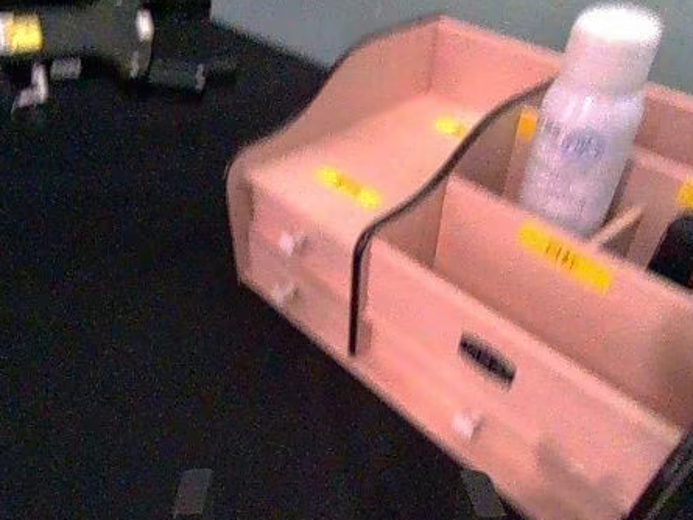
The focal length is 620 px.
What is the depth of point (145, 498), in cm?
30.5
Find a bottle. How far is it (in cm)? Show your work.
Position in the image: (594, 106)
Edges: (555, 223), (625, 5)
Size in the image = √((625 - 555)² + (223 - 5)²) = 229 px
True size ≈ 9.9 cm
Distance = focal length × true size / size in the image = 620 × 9.9 / 229 = 26.8 cm
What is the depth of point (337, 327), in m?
0.367
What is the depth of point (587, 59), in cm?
25.8
